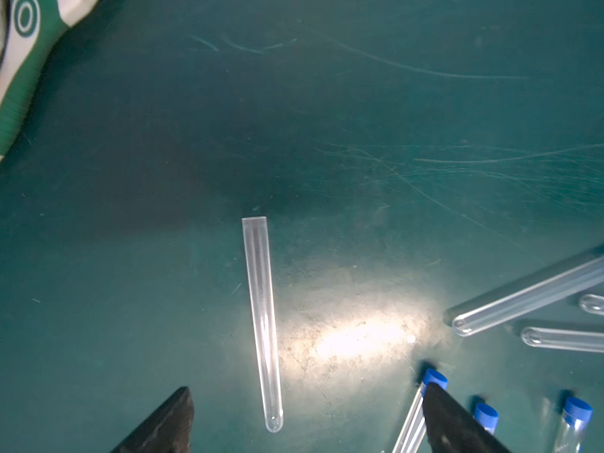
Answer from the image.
Relative to the camera, the surface at (151, 295) sits at a depth of 0.17 m.
Relative to the camera, the surface at (151, 302) sits at a depth of 0.17 m.
Relative to the camera, the surface at (304, 253) sits at a depth of 0.17 m.
Relative to the camera, the surface at (321, 140) sits at a depth of 0.16 m.
Relative to the camera, the surface at (591, 144) sits at a depth of 0.18 m.
Relative to the camera, the surface at (411, 370) sits at a depth of 0.19 m.
